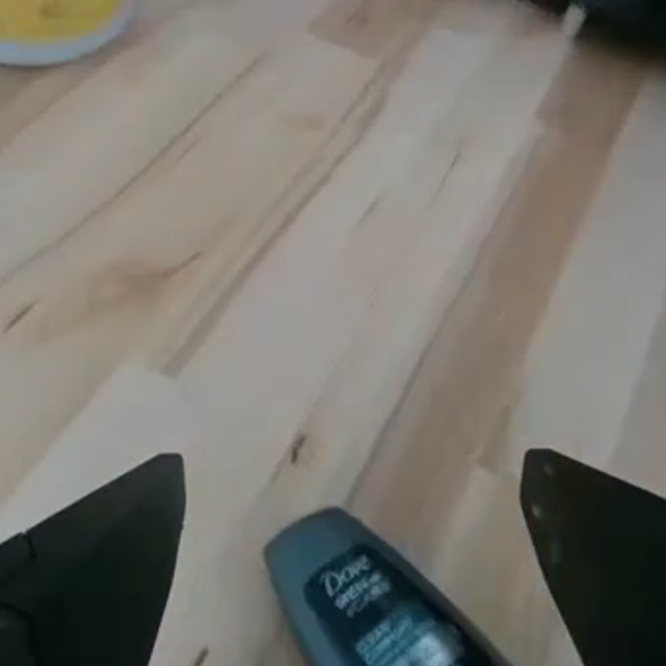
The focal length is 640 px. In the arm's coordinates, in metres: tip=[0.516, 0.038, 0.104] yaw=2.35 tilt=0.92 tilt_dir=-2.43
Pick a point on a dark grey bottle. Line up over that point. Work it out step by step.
Dark grey bottle: at (371, 616)
Spot straight below the gripper: (312, 582)
Offset right in the picture ~ 0.016 m
Offset up in the picture ~ -0.010 m
Picture right, in the arm's axes = (cos(yaw), sin(yaw)) = (cos(2.35), sin(2.35)) = (-0.703, 0.711)
Picture up, in the arm's axes = (-sin(yaw), cos(yaw)) = (-0.711, -0.703)
Move = offset right * picture right + offset up * picture up = 0.016 * (-0.703, 0.711) + (-0.010) * (-0.711, -0.703) = (-0.004, 0.018) m
New position = tip + move = (0.516, 0.038) + (-0.004, 0.018) = (0.512, 0.056) m
Distance to move = sqrt((-0.004)**2 + 0.018**2) = 0.018 m
Lined up before moving (within 0.02 m)? 0.018 < 0.02, so yes
